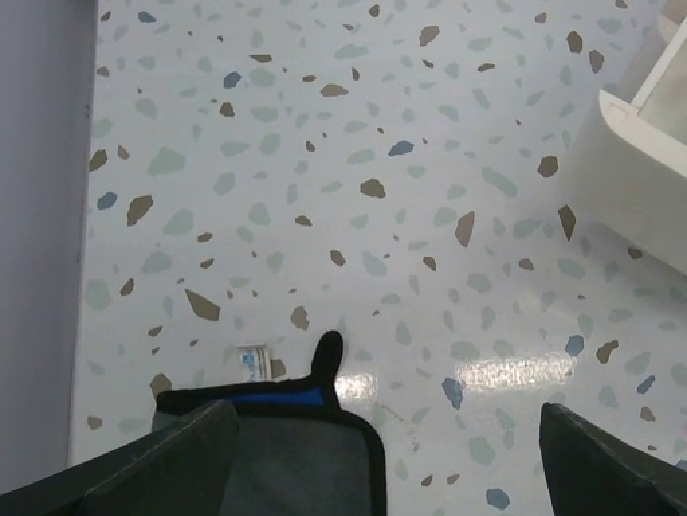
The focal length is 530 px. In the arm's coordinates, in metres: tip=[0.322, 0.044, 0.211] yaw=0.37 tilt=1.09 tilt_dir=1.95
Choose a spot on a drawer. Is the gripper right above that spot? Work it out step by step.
Drawer: at (675, 200)
Spot straight below the gripper: (407, 436)
Gap right in the image ≈ 0.130 m
Gap up in the image ≈ 0.104 m
Image right, in the arm's axes = (cos(yaw), sin(yaw)) = (cos(0.37), sin(0.37)) = (0.932, 0.362)
Image up, in the arm's axes = (-sin(yaw), cos(yaw)) = (-0.362, 0.932)
Move = gap right × image right + gap up × image up = 0.130 × (0.932, 0.362) + 0.104 × (-0.362, 0.932) = (0.084, 0.144) m
Goal = tip + move = (0.322, 0.044) + (0.084, 0.144) = (0.406, 0.188) m
Length of the move = √(0.084² + 0.144²) = 0.167 m
Lined up (within 0.02 m)? 0.167 ≥ 0.02, so no
